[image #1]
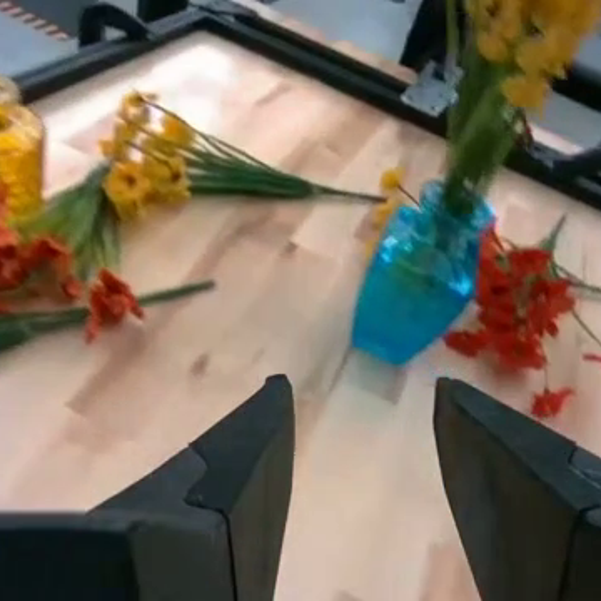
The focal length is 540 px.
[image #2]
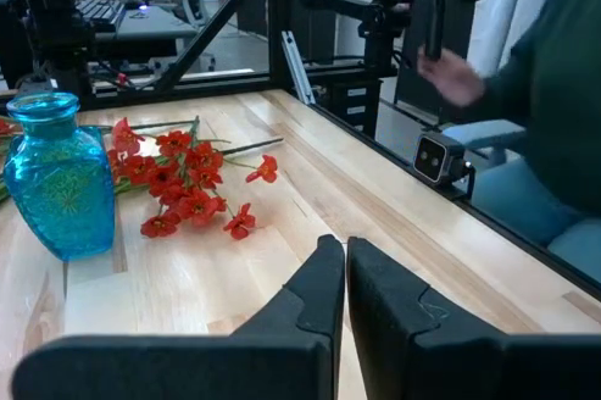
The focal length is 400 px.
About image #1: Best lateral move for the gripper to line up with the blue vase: right.
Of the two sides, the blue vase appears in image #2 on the left.
